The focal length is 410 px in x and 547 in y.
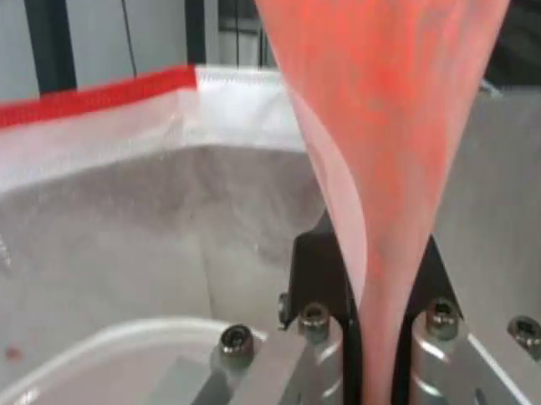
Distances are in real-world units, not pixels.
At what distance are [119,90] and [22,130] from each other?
40 mm

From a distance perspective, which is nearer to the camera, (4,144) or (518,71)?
(4,144)

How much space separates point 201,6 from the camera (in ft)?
3.852

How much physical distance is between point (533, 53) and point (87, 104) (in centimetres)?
66.6

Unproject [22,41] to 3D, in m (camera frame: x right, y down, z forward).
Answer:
(-0.419, -0.208, 0.743)

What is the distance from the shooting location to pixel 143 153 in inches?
8.15

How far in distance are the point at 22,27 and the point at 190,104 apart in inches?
26.68

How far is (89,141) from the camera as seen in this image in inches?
7.76

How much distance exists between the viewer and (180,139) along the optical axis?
0.210 metres

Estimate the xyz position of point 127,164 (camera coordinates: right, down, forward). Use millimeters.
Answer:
(-68, -14, 207)

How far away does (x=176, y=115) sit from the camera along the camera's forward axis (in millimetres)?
208

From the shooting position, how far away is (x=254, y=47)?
1.709 meters

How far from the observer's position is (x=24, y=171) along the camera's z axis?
0.190 m

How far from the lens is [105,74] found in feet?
3.009

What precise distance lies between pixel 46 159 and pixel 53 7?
22.70 inches
